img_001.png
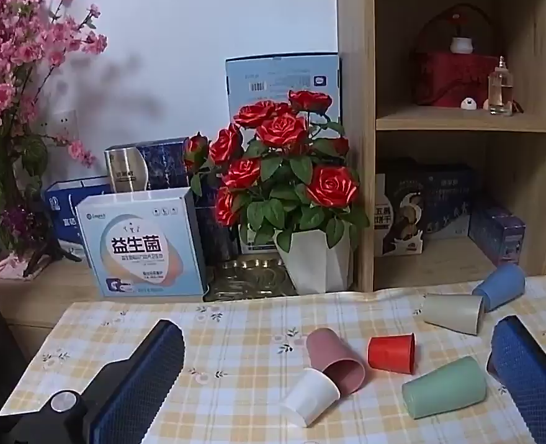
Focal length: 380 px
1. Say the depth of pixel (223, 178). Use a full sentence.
Pixel (223, 178) lies at roughly 0.609 m from the camera.
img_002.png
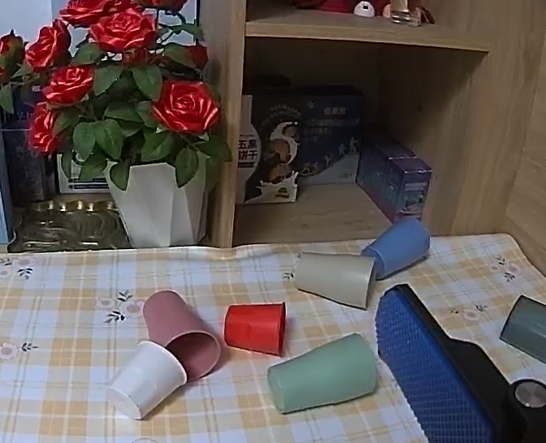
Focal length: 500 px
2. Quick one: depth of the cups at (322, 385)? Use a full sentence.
The range from the camera to the cups at (322, 385) is 0.502 m.
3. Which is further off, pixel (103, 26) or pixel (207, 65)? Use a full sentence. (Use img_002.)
Between pixel (103, 26) and pixel (207, 65), the greater distance from the camera belongs to pixel (207, 65).
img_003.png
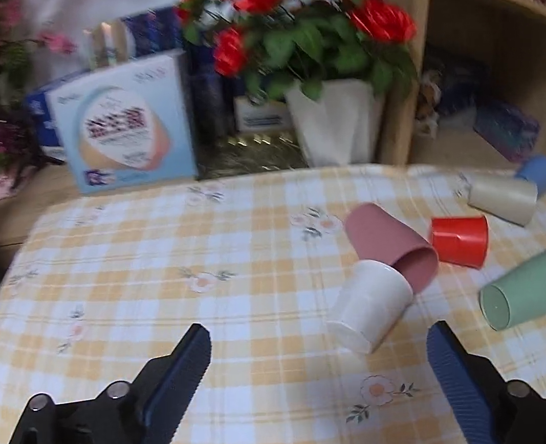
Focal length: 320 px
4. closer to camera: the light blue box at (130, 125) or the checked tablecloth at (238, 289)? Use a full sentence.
Of the light blue box at (130, 125) and the checked tablecloth at (238, 289), the lower depth value goes to the checked tablecloth.
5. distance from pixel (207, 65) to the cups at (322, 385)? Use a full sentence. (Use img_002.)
Pixel (207, 65) and the cups at (322, 385) sit about 0.495 m from each other.
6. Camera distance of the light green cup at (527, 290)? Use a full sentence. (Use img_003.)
Looking through the camera, the light green cup at (527, 290) is about 0.228 m away.
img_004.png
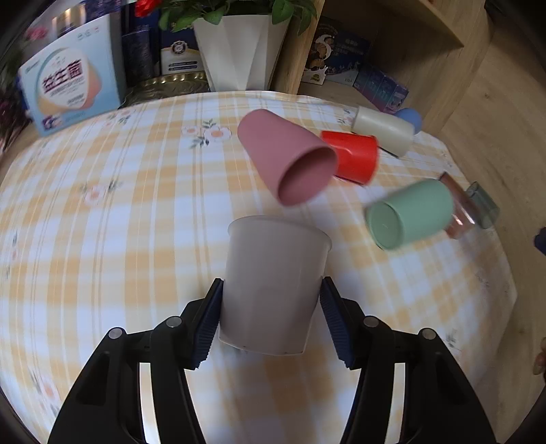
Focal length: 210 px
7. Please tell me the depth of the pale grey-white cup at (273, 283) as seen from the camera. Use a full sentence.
The camera is separated from the pale grey-white cup at (273, 283) by 0.090 m.
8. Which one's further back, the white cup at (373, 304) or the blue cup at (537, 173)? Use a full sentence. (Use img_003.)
Checking the white cup at (373, 304) against the blue cup at (537, 173), the farther from the camera turns out to be the blue cup.
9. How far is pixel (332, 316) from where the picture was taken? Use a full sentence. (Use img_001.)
The z-distance from the camera to pixel (332, 316) is 0.694 m.
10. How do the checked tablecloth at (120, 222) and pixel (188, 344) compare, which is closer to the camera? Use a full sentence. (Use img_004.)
Measured from the camera, the closer of the checked tablecloth at (120, 222) and pixel (188, 344) is pixel (188, 344).
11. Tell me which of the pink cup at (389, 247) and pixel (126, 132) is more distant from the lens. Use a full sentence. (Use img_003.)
Of the pink cup at (389, 247) and pixel (126, 132), the one sitting further away is pixel (126, 132).
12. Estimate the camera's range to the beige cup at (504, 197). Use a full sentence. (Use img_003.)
The beige cup at (504, 197) appears at a camera distance of 0.366 m.
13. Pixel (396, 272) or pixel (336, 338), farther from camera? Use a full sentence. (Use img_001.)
Looking at pixel (396, 272) and pixel (336, 338), the one further back is pixel (396, 272).
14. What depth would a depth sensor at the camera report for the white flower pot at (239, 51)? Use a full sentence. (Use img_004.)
The distance between the lens and the white flower pot at (239, 51) is 0.248 m.
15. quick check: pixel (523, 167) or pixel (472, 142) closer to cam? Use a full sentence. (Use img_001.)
Weighing pixel (523, 167) against pixel (472, 142) for camera distance, the nearer is pixel (523, 167).
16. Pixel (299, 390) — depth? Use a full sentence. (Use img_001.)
The scene depth at pixel (299, 390) is 0.475 m.
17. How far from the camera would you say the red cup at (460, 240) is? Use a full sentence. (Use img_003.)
The z-distance from the camera to the red cup at (460, 240) is 0.303 m.
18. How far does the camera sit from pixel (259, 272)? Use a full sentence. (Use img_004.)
The camera is separated from pixel (259, 272) by 0.092 m.
